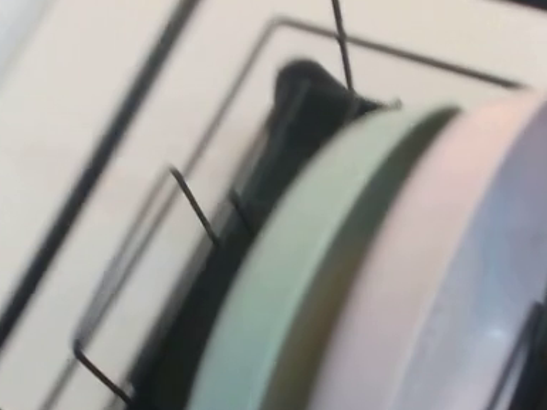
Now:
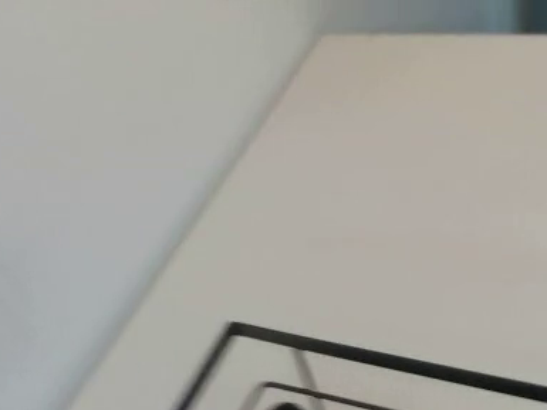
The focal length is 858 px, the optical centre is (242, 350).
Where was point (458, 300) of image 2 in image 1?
out of view
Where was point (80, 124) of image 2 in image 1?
out of view
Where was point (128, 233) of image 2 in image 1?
out of view
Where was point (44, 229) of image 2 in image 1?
out of view
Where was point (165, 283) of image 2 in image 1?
out of view
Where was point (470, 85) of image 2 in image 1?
out of view
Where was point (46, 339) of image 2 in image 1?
out of view
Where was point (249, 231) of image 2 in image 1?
out of view
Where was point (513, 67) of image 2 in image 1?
out of view
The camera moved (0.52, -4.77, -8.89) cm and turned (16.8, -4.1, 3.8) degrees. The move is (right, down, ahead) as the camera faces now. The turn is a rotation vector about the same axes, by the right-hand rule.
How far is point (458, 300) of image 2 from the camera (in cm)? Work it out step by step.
Match in image 1: out of view, so can't triangulate
Depth by eye ≈ 57.6 cm
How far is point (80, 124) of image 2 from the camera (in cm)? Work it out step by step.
Match in image 1: out of view, so can't triangulate
Depth by eye ≈ 58.7 cm
